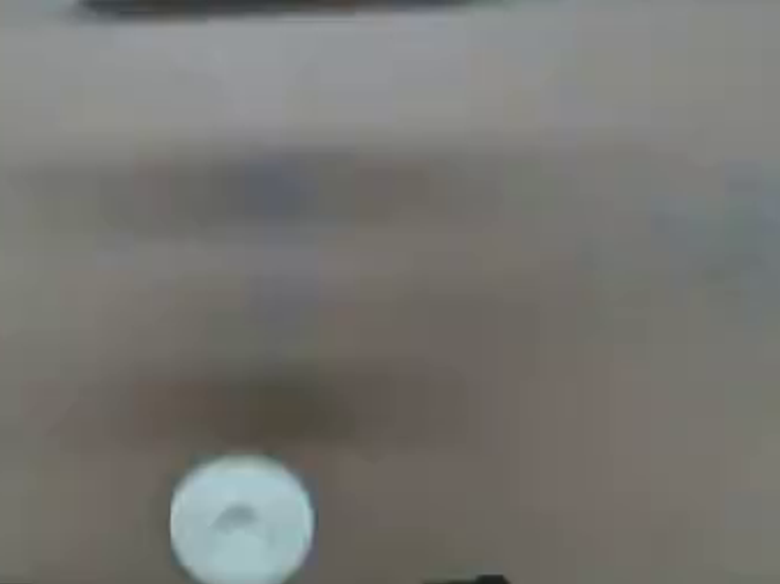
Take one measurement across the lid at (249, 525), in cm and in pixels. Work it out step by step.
Real span ≈ 6.1 cm
Edges: (169, 525), (315, 525)
Span in the image = 315 − 169 = 146 px
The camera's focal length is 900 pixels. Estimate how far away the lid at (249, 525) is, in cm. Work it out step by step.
Distance = focal length × real span / span in the image = 900 × 6.1 / 146 = 37.6 cm
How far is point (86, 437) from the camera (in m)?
0.37
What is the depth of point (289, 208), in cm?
35.1
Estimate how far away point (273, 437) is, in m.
0.37
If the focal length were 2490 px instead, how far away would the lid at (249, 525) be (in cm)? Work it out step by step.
Distance = focal length × real span / span in the image = 2490 × 6.1 / 146 = 104.0 cm
